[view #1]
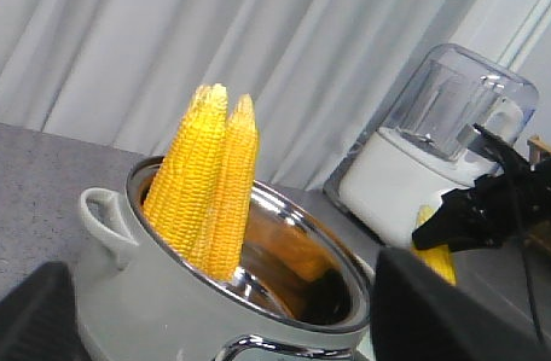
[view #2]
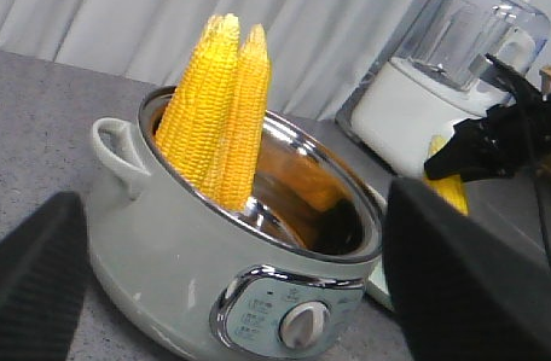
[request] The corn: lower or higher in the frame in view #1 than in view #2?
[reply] Lower
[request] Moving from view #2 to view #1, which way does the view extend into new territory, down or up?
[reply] Up
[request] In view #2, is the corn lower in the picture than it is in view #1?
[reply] No
